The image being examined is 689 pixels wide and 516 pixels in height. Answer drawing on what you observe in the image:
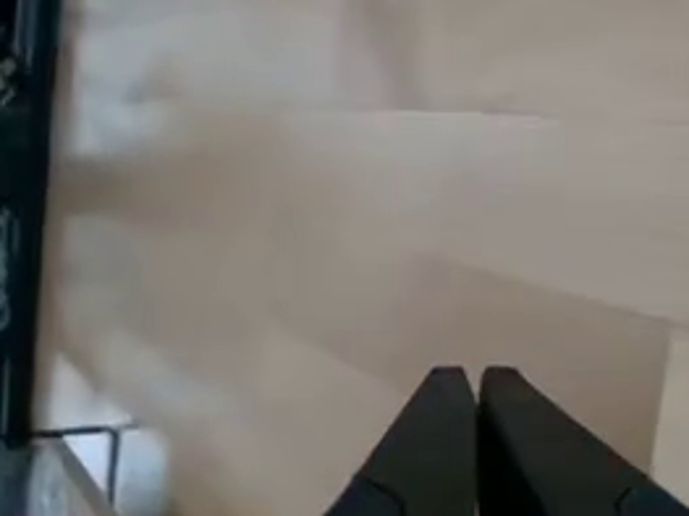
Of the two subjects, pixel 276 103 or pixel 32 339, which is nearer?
pixel 276 103

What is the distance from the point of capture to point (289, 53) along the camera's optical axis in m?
0.35

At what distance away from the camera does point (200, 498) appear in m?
0.41

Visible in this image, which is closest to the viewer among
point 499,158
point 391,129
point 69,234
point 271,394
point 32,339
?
point 499,158

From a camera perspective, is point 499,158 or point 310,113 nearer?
point 499,158

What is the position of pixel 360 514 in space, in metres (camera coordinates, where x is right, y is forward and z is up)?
(0.001, 0.068, -0.021)

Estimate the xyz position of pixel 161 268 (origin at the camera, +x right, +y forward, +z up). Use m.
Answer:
(-0.099, 0.469, -0.006)

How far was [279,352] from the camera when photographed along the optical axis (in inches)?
13.77

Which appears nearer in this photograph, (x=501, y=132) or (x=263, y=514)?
(x=501, y=132)

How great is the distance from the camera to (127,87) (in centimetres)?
53.0

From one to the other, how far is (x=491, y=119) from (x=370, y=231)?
69 millimetres

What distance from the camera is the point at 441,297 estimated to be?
0.26 meters

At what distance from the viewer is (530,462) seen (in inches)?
3.01

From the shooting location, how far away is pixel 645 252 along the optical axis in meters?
0.20

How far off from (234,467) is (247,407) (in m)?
0.03

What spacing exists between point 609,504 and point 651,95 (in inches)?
5.88

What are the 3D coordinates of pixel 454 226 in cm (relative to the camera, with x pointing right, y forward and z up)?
(3.4, 25.6, 1.0)

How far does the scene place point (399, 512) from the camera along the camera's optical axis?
0.07 metres

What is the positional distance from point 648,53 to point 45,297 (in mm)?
600

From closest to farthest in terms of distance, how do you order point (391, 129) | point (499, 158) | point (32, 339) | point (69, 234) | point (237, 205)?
point (499, 158) → point (391, 129) → point (237, 205) → point (69, 234) → point (32, 339)

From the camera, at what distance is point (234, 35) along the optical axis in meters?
0.40

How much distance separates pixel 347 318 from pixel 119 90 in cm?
30.1

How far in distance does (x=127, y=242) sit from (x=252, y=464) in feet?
0.68
